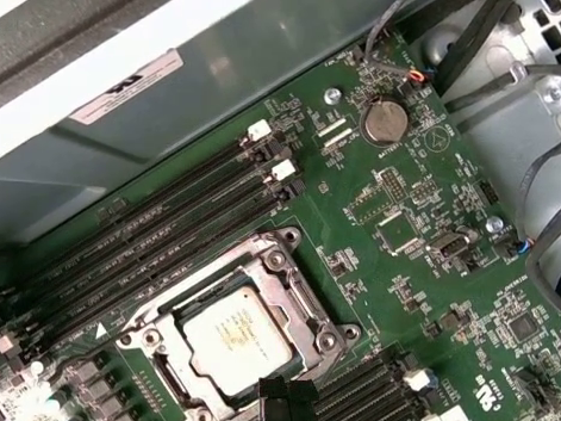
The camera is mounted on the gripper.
From where this photo was taken, how far away is the cpu seen at (235, 340)? (in mm) No need to be exact. Digits only. -> 221
The spot at (1, 103) is how far from the camera? (in mm) No need to be exact. Digits only. -> 75
the depth at the case wall seen at (176, 79)? (in mm) No need to be exact. Digits only. -> 132
How long would a straight line from the case wall seen at (176, 79) to the spot at (1, 103) be? (in mm) No need to be exact. Digits only. -> 63
Camera-to-spot at (547, 59) range? (in mm) No need to be exact. Digits only. -> 243
Estimate the distance that separates the spot at (51, 260) and the cpu seen at (235, 340). (in mm) No need to be exact. Digits only. -> 96
Find the distance between the spot at (51, 260) and the camera. (in mm) No need to be exact. Digits only. -> 220
